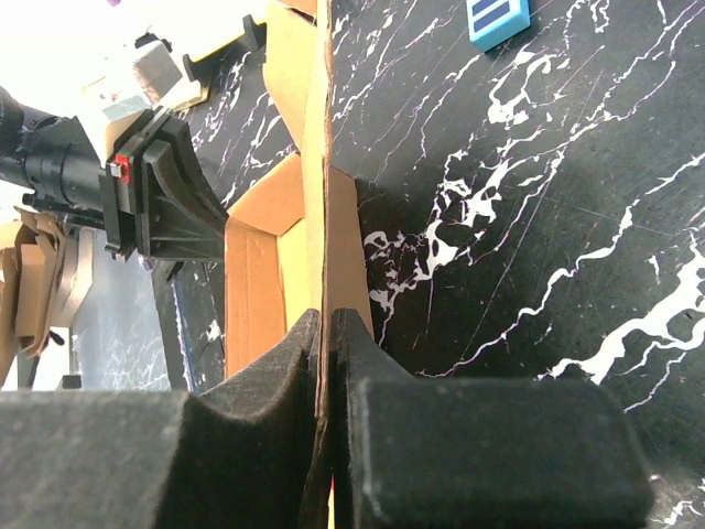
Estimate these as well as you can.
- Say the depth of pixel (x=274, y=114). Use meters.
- 0.412 meters, roughly.
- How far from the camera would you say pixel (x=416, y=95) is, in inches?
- Somewhere near 11.0 inches.
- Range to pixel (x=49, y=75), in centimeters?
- Estimated at 67.8 centimeters.
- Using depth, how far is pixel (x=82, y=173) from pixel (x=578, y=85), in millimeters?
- ~306 millimeters
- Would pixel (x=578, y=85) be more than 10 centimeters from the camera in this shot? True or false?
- True
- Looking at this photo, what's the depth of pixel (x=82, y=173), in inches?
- The depth is 11.5 inches.
